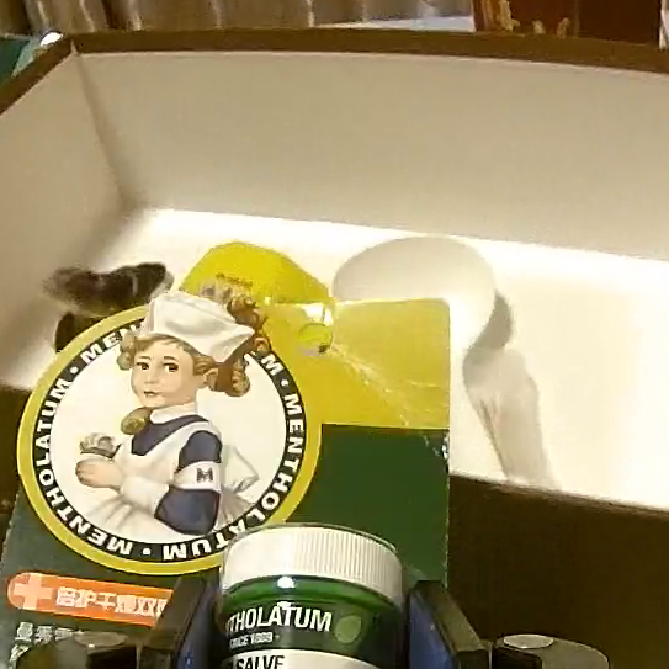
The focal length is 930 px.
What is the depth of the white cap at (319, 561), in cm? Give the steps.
Real size ≈ 2.6 cm
Endpoints: (226, 555), (402, 568)
Size in pixels = √((402 - 226)² + (568 - 555)²) = 176 px
Depth = focal length × real size / size in pixels = 930 × 2.6 / 176 = 13.7 cm
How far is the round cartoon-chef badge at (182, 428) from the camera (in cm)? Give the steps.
Real size ≈ 5.4 cm
Endpoints: (34, 508), (290, 372)
Size in pixels = √((290 - 34)² + (508 - 372)²) = 290 px
Depth = focal length × real size / size in pixels = 930 × 5.4 / 290 = 17.3 cm
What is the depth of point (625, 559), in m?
0.210
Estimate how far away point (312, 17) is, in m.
1.516
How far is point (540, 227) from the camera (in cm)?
43.9
